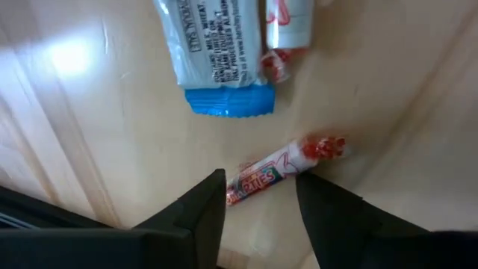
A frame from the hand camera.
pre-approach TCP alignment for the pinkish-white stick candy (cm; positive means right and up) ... [0.7, 0.9]
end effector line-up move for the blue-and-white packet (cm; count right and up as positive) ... [-1.7, 5.4]
